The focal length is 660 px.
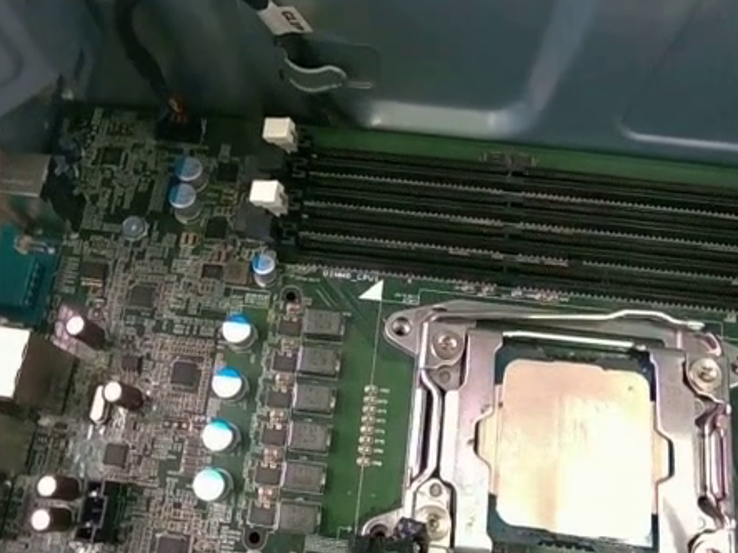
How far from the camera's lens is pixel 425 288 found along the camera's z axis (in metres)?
0.19

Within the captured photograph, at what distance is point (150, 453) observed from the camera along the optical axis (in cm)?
17.5

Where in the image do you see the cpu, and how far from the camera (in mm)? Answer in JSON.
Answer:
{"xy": [575, 448], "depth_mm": 170}

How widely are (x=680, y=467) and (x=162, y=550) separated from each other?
13.5cm

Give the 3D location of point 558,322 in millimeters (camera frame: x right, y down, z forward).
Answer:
(53, 13, 187)

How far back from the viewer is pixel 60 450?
17.4 centimetres

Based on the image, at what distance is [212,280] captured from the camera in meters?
0.19

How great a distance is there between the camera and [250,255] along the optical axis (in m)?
0.19

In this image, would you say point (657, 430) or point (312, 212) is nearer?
point (657, 430)

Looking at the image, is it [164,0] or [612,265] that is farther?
[612,265]

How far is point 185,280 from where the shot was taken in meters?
0.19

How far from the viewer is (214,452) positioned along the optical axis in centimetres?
16.9

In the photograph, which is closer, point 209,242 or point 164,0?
point 164,0

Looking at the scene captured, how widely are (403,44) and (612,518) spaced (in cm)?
13.3

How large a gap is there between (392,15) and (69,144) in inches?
4.19

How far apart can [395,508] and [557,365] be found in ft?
0.19

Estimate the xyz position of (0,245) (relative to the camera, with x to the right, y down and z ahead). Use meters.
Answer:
(-0.104, -0.009, 0.182)

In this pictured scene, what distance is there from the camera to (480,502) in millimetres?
166
